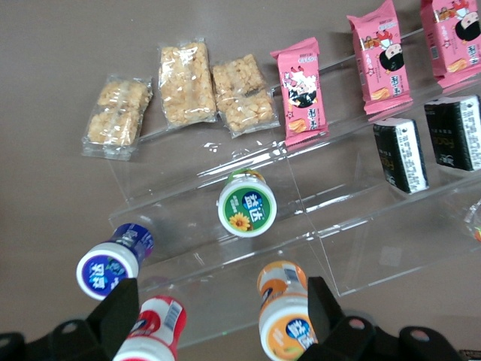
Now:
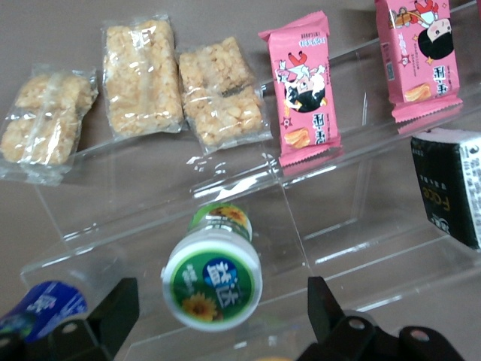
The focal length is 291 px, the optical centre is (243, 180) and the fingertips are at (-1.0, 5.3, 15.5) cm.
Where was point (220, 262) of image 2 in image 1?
[252, 194]
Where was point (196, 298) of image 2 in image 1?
[238, 216]
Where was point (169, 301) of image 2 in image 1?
[222, 218]
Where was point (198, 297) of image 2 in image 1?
[239, 215]
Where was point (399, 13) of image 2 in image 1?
[366, 40]
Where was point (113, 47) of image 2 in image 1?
[166, 61]
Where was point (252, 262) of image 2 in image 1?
[271, 194]
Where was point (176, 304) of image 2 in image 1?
[226, 220]
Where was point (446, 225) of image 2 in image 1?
[393, 180]
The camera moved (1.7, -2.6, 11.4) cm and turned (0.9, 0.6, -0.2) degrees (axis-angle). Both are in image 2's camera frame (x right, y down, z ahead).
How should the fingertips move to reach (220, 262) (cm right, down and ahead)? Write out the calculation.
Match in image 1: (252, 194)
Lens distortion: small
Without the rotation = (252, 194) rotated by (-0.9, -0.6, 0.2) degrees = (249, 199)
Parallax in y = 199 − 262 = -63 px
Pixels from centre = 199 − 180 = 19 px
Depth = (focal length × move down − pixels from centre × move ahead) / parallax = (291 × (-2.6) − 19 × 11.4) / (-63) = (-756.6 − 216.6) / (-63) = -973.2 / (-63) = 15.4 cm
Right of the camera = (x − centre x) × depth / focal length = (220 − 243) × 15.4 / 291 = -1.2 cm
Down from the camera = (y − centre y) × depth / focal length = (262 − 180) × 15.4 / 291 = 4.3 cm
Offset = (right, down, depth) − fingertips = (-1.2, 4.3, 15.4) − (-1.0, 5.3, 15.5) = (-0.2, -1.0, -0.1) cm
Between the fingers? yes
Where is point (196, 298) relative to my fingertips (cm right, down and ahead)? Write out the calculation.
Match in image 1: (238, 216)
Lens distortion: small
Without the rotation = (238, 216) rotated by (-0.9, -0.6, 0.2) degrees = (235, 221)
Parallax in y = 221 − 298 = -77 px
Pixels from centre = 221 − 180 = 41 px
Depth = (focal length × move down − pixels from centre × move ahead) / parallax = (291 × (-2.6) − 41 × 11.4) / (-77) = (-756.6 − 467.4) / (-77) = -1224 / (-77) = 15.9 cm
Right of the camera = (x − centre x) × depth / focal length = (196 − 243) × 15.9 / 291 = -2.6 cm
Down from the camera = (y − centre y) × depth / focal length = (298 − 180) × 15.9 / 291 = 6.4 cm
Offset = (right, down, depth) − fingertips = (-2.6, 6.4, 15.9) − (-1.0, 5.3, 15.5) = (-1.6, 1.1, 0.4) cm
Between the fingers? maybe
